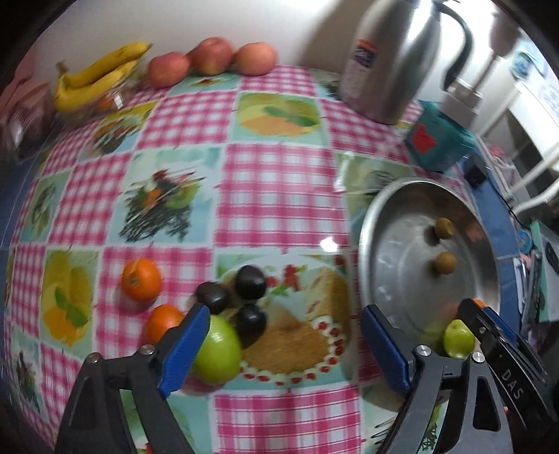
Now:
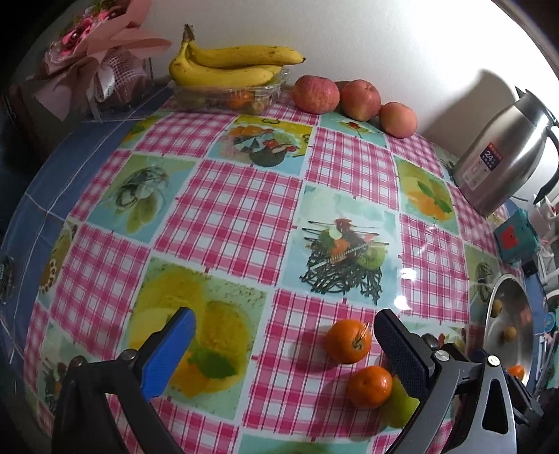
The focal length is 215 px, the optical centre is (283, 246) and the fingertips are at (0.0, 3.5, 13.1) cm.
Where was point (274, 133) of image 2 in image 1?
[123, 120]
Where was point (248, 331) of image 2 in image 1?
[90, 285]
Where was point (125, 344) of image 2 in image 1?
[41, 317]
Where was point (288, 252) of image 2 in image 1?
[113, 215]
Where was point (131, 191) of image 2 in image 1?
[39, 209]
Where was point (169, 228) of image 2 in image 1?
[55, 225]
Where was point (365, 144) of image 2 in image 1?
[208, 94]
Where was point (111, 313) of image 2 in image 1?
[34, 299]
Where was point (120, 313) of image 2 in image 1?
[37, 296]
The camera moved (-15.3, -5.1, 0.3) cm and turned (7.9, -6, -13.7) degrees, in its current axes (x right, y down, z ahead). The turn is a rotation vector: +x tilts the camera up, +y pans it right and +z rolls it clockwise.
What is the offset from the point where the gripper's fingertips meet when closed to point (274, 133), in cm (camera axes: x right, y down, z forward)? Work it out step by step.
In image 1: (123, 120)
Lens distortion: too large to triangulate
Depth by eye ≈ 25.8 cm
Right of the camera ≈ -1.2 cm
Down from the camera ≈ -15.0 cm
From the fingertips = (right, down, depth) - fingertips = (-1.2, -15.0, 25.8) - (0.0, 3.5, 13.1) = (-1.2, -18.5, 12.7) cm
Is that point where the fingertips would close? no
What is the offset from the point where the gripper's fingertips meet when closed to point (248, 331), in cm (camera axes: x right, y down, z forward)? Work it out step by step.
In image 1: (90, 285)
Lens distortion: too large to triangulate
Depth by eye ≈ 15.7 cm
Right of the camera ≈ -2.7 cm
Down from the camera ≈ 6.6 cm
From the fingertips = (right, down, depth) - fingertips = (-2.7, 6.6, 15.7) - (0.0, 3.5, 13.1) = (-2.7, 3.1, 2.6) cm
Is that point where the fingertips would close? no
